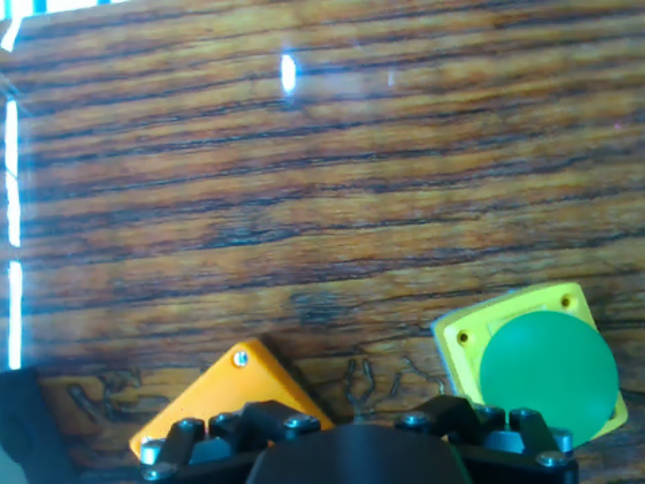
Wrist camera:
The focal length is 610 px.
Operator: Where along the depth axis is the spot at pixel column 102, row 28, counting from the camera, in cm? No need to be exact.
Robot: 38
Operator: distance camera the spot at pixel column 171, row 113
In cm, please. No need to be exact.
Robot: 37
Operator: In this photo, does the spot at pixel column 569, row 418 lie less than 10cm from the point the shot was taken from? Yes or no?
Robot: no
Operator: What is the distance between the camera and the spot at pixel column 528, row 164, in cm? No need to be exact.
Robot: 35
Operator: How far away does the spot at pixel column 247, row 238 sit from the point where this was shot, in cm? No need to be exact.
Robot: 36
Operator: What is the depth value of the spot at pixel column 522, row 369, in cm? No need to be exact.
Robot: 26
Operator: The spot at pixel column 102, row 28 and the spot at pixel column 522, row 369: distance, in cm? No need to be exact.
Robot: 31
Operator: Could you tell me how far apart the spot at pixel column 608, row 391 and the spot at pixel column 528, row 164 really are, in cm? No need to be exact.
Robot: 15
